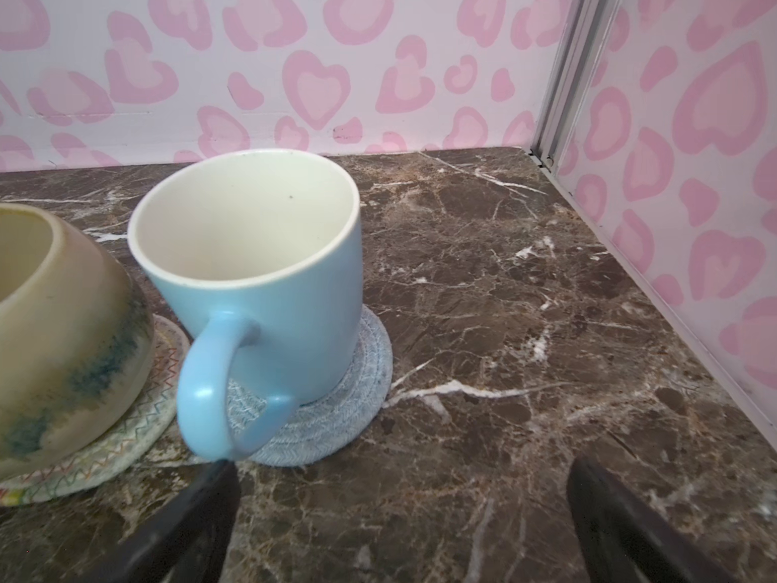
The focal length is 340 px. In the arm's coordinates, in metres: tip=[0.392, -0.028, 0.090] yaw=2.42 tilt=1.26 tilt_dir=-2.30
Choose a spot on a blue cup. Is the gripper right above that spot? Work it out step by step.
Blue cup: at (245, 236)
Where the gripper would land: (395, 544)
Error right in the picture ≈ -0.076 m
Error up in the picture ≈ 0.106 m
Picture right, in the arm's axes = (cos(yaw), sin(yaw)) = (cos(2.42), sin(2.42)) = (-0.751, 0.661)
Picture up, in the arm's axes = (-sin(yaw), cos(yaw)) = (-0.661, -0.751)
Move = error right · picture right + error up · picture up = -0.076 · (-0.751, 0.661) + 0.106 · (-0.661, -0.751) = (-0.013, -0.130) m
Goal = tip + move = (0.392, -0.028) + (-0.013, -0.130) = (0.379, -0.158) m
Length of the move = √((-0.013)² + (-0.130)²) = 0.131 m
Lined up (within 0.02 m)? 0.131 ≥ 0.02, so no
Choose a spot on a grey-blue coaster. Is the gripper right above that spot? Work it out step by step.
Grey-blue coaster: at (325, 425)
Where the gripper would land: (395, 544)
Error right in the picture ≈ -0.037 m
Error up in the picture ≈ 0.048 m
Picture right, in the arm's axes = (cos(yaw), sin(yaw)) = (cos(2.42), sin(2.42)) = (-0.751, 0.661)
Picture up, in the arm's axes = (-sin(yaw), cos(yaw)) = (-0.661, -0.751)
Move = error right · picture right + error up · picture up = -0.037 · (-0.751, 0.661) + 0.048 · (-0.661, -0.751) = (-0.004, -0.061) m
Goal = tip + move = (0.392, -0.028) + (-0.004, -0.061) = (0.388, -0.089) m
Length of the move = √((-0.004)² + (-0.061)²) = 0.061 m
Lined up (within 0.02 m)? 0.061 ≥ 0.02, so no
